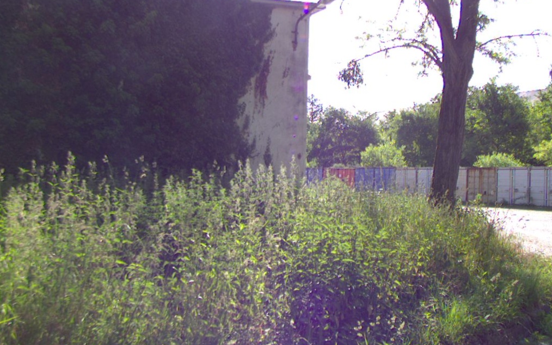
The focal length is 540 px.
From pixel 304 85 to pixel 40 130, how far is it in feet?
21.1

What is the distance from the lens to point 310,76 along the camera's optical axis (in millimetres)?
14404

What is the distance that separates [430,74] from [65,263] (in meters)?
9.45

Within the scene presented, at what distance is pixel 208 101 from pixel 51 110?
10.9ft

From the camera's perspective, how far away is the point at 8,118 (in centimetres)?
1012

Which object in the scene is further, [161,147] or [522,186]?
[522,186]

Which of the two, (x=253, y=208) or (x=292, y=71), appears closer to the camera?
(x=253, y=208)

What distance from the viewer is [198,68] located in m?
12.3

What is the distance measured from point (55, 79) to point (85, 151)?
145 centimetres

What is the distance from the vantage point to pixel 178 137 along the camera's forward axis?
12011 mm

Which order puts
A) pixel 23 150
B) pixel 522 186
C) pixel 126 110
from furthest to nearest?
1. pixel 522 186
2. pixel 126 110
3. pixel 23 150

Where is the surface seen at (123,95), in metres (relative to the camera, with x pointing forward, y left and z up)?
(11.01, 3.09, 1.49)

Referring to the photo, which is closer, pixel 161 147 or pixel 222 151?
pixel 161 147

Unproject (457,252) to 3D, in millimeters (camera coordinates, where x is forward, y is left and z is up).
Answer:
(5847, -1977, -844)

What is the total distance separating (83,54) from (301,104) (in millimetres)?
5457

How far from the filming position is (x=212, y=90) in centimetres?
1234

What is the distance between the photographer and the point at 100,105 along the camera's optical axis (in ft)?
36.4

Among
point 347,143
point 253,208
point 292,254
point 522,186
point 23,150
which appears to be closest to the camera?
point 292,254

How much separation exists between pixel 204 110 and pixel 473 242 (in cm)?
705

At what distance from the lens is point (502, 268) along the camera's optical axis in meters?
6.96

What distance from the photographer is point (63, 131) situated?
35.2 ft

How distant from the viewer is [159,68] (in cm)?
1185

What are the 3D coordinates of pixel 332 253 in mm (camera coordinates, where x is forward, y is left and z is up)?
(5538, -582, -802)
